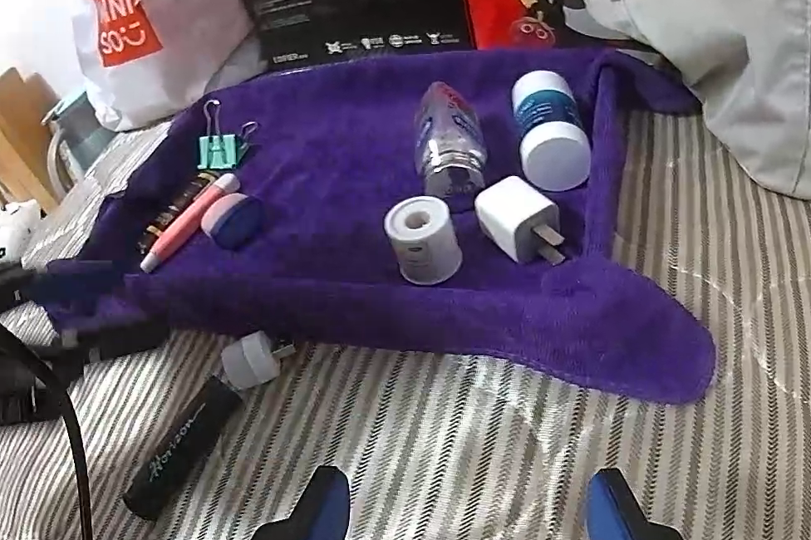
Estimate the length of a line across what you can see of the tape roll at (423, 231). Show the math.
Actual size ≈ 2.8 cm
Edges: (394, 251), (454, 230)
Size in the image = sqrt((454 - 394)^2 + (251 - 230)^2) = 64 px
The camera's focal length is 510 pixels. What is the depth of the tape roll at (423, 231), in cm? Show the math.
Depth = focal length * actual size / size in the image = 510 * 2.8 / 64 = 22.3 cm
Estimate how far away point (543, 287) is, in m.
0.19
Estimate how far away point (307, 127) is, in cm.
34.2
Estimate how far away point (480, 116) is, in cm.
30.7
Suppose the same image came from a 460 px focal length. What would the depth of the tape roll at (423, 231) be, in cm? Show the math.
Depth = focal length * actual size / size in the image = 460 * 2.8 / 64 = 20.1 cm
